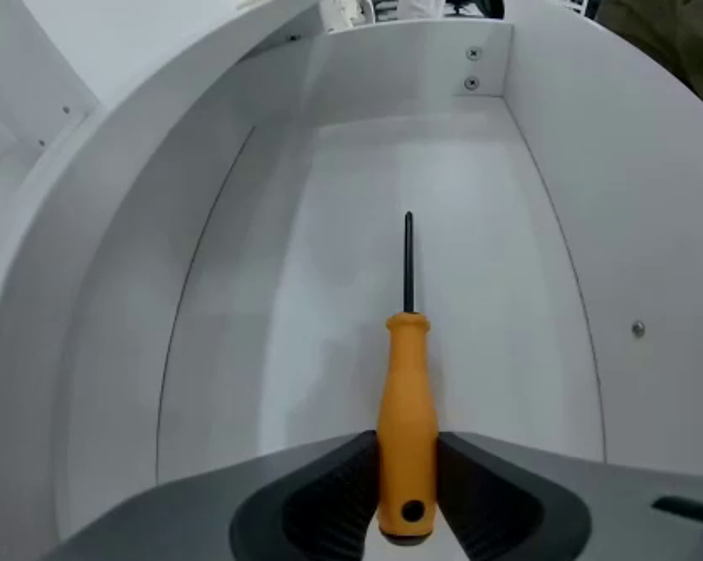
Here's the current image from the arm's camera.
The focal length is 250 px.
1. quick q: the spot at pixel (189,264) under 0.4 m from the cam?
Yes
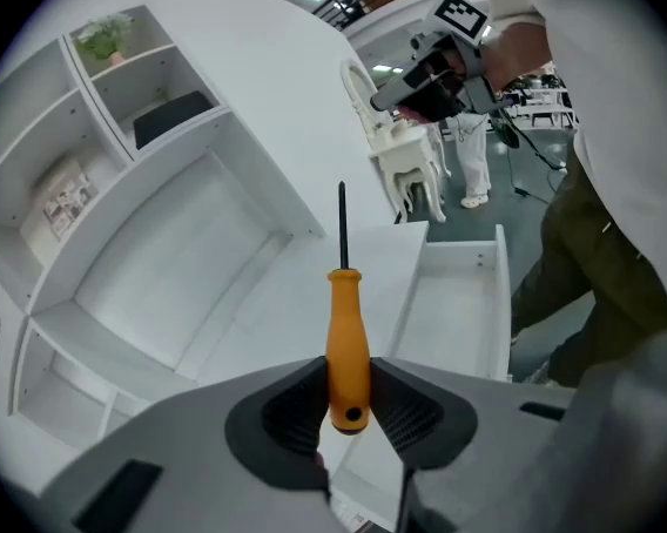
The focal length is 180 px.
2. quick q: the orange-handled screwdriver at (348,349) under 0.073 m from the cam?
No
